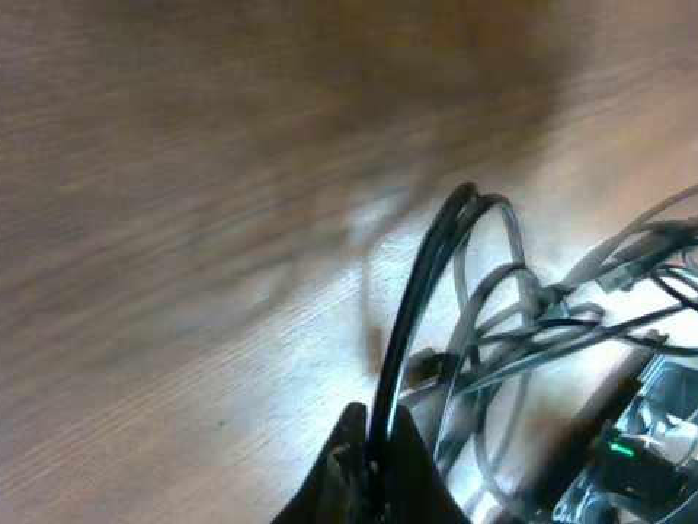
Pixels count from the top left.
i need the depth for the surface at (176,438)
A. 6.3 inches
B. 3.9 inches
A.
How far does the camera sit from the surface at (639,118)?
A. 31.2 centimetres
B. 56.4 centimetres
A.
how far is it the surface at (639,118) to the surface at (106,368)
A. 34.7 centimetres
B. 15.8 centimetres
A.
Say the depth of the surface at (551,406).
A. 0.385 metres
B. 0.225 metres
A.
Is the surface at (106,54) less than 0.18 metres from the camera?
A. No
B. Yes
B.
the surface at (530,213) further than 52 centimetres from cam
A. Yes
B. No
B.
